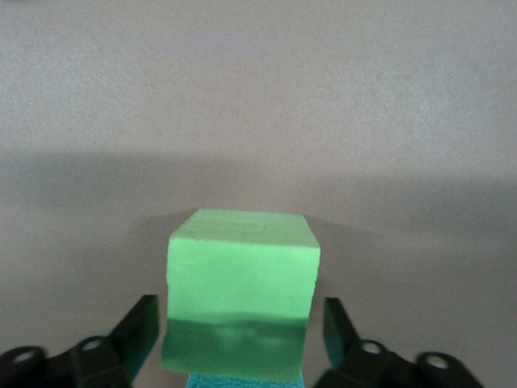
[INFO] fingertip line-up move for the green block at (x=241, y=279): right 0.003m / up 0.034m
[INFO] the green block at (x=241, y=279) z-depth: 0.122m
